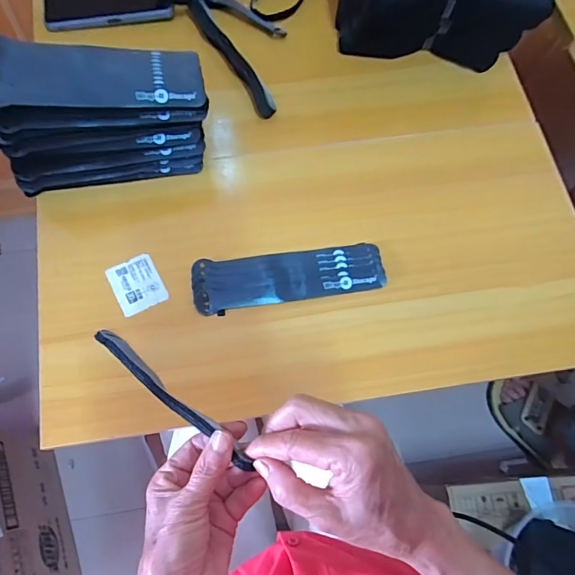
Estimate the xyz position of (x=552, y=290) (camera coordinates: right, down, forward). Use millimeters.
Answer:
(279, 6, 501)

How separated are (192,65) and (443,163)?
11.49 inches

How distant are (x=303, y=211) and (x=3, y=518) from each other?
1.949ft

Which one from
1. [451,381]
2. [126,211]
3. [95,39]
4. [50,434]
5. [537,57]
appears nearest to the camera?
[50,434]

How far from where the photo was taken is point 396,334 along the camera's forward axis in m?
0.459

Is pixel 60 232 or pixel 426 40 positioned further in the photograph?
pixel 426 40

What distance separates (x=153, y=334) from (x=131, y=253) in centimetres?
11.0

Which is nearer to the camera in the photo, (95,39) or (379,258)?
(379,258)

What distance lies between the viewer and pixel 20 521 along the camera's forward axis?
2.007ft

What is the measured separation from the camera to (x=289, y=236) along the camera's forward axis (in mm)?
503

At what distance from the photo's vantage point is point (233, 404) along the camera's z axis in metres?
0.399

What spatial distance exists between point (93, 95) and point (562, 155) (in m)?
0.805

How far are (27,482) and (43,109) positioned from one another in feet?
1.964

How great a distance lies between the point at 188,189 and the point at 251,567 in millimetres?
407

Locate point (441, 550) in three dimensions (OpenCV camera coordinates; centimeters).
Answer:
(9.0, 15.4, 25.4)

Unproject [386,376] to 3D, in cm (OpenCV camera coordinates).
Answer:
(9.8, 9.1, 44.9)

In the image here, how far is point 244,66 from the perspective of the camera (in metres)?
0.557

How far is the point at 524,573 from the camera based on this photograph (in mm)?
646

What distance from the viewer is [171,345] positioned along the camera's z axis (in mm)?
419

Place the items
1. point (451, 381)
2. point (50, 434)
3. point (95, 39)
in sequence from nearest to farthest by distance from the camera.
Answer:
point (50, 434) → point (451, 381) → point (95, 39)

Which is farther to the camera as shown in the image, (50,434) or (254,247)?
(254,247)

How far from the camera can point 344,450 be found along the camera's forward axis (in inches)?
9.38

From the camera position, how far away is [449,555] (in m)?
0.254
